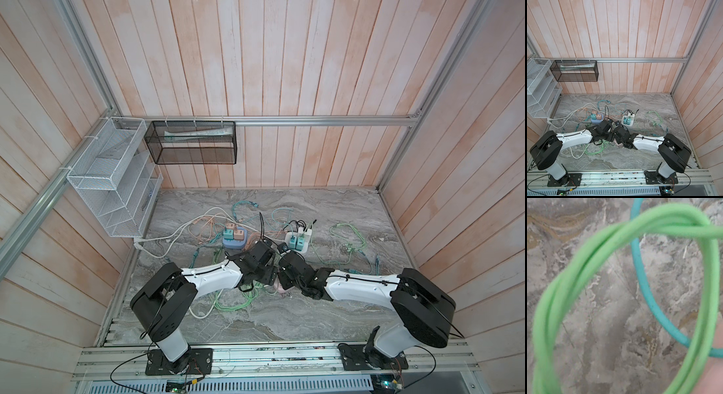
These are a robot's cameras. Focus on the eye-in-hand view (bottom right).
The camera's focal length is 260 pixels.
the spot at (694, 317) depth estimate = 13 centimeters
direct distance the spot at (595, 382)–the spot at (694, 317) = 6 centimeters
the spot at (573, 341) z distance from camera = 12 centimeters
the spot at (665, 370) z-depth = 13 centimeters
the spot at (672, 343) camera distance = 13 centimeters
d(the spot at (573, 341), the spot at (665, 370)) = 5 centimeters
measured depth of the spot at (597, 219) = 14 centimeters
